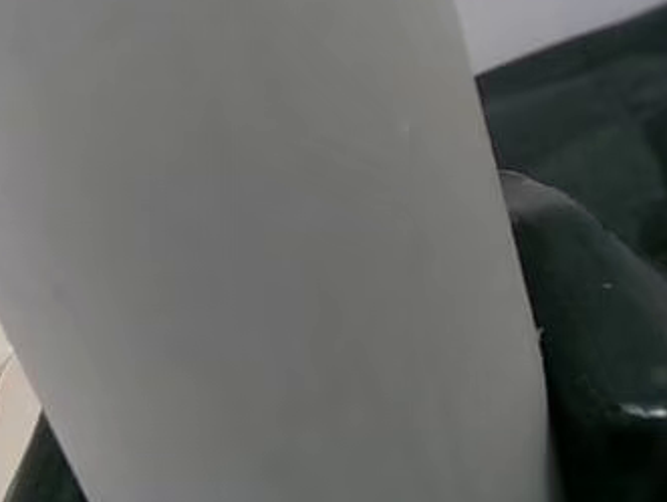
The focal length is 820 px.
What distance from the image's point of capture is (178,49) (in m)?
0.060

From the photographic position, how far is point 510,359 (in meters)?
0.059

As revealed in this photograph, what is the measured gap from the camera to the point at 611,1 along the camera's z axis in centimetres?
61.1

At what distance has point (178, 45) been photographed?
6.0 cm

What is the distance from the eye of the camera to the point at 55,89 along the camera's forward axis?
6.0cm

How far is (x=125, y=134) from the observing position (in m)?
0.061

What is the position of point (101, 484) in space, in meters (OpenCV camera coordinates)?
(-0.017, 0.017, 0.058)

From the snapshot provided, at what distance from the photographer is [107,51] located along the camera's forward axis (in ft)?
0.195

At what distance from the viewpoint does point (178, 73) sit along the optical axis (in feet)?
0.199

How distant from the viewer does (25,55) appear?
5.9cm

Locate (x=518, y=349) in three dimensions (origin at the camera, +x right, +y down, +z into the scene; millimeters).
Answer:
(13, 7, 60)

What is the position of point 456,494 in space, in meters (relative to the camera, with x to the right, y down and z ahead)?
(0.008, 0.017, 0.058)
